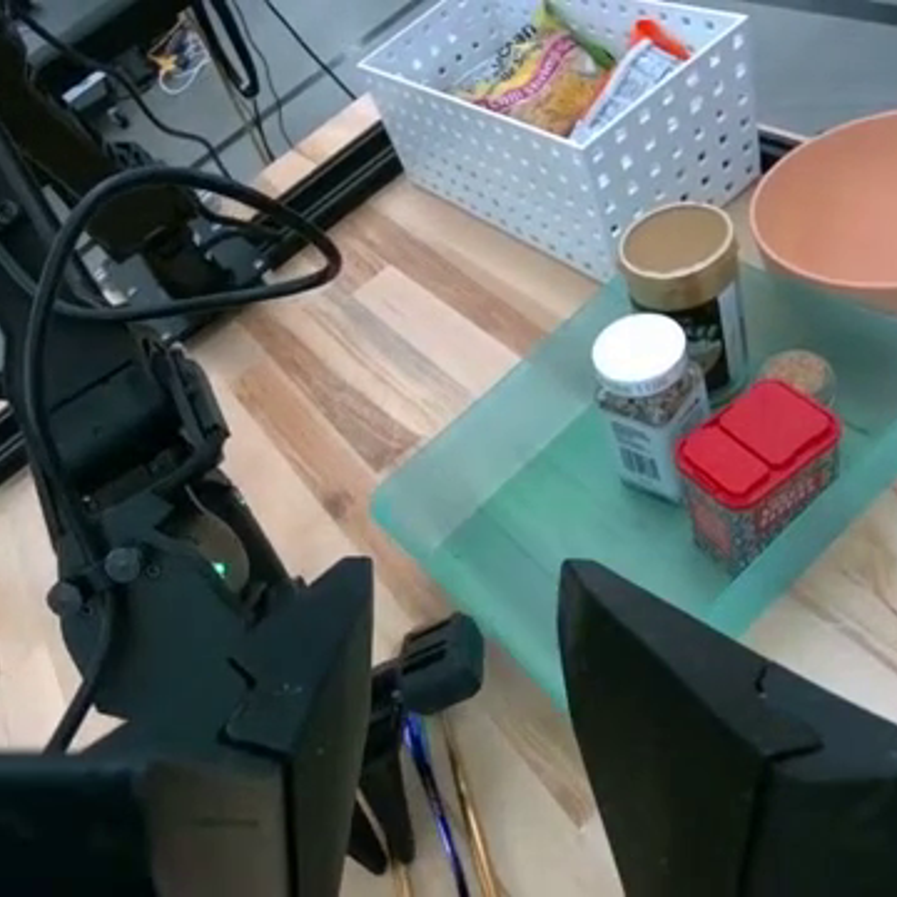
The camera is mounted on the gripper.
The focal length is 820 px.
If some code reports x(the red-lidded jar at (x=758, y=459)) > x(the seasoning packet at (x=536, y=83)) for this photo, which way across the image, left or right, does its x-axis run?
Right.
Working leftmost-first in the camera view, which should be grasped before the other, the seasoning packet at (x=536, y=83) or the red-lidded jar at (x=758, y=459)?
The seasoning packet.
